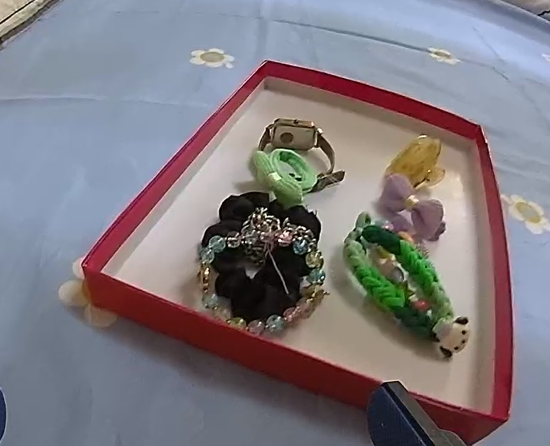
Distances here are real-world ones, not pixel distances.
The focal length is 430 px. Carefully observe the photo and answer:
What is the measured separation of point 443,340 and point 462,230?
111mm

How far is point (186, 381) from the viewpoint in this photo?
183mm

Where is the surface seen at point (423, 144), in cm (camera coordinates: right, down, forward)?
(11.0, -5.7, 30.1)

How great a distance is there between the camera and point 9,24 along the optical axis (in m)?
0.460

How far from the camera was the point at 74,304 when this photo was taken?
20.0 centimetres

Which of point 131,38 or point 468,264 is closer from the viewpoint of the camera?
point 468,264

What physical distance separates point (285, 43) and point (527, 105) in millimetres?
319

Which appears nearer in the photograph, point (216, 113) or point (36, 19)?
point (216, 113)

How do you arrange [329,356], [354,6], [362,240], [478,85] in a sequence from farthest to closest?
[354,6], [478,85], [362,240], [329,356]

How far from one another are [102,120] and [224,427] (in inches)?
10.48

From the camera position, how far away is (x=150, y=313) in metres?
0.189

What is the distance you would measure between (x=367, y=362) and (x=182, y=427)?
9.5cm

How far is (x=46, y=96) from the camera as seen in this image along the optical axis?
35.6cm

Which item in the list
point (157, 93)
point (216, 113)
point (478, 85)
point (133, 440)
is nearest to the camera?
point (133, 440)

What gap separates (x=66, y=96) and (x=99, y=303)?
0.814 ft

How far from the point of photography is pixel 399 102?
380mm

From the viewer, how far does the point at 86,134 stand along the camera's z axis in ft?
1.036

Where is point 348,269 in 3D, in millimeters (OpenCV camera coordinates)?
(43, 26, 248)

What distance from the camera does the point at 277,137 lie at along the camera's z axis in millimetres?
323

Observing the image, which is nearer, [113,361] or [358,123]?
[113,361]

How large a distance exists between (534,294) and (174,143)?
0.927 ft

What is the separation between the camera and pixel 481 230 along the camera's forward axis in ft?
0.954

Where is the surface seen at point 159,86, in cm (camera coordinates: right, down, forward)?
(-10.2, -12.9, 38.0)
